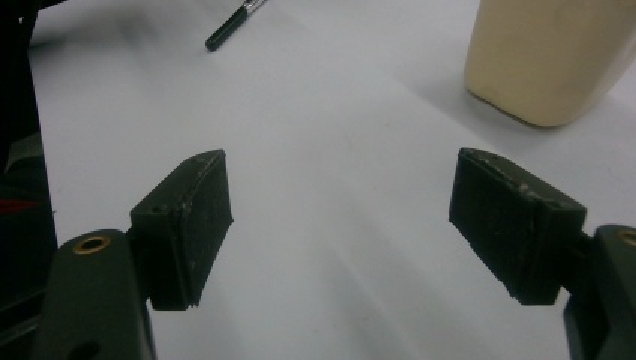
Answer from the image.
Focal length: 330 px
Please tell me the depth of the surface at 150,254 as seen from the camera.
71 millimetres
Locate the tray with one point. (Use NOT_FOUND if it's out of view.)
NOT_FOUND
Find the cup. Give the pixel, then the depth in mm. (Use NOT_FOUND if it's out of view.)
555,60, 187 millimetres
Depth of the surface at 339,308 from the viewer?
166 millimetres
